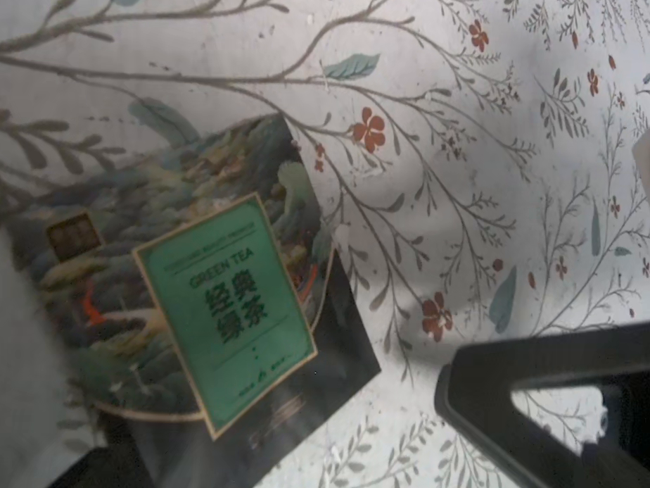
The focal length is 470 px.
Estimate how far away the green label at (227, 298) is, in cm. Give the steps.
Real size: about 5.0 cm
Edges: (195, 222), (267, 390)
Size in pixels = sqrt((267 - 195)^2 + (390 - 222)^2) = 183 px
Distance = focal length * real size / size in pixels = 470 * 5.0 / 183 = 12.8 cm
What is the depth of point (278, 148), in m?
0.147
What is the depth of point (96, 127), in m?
0.116
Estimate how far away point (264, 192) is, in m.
0.142
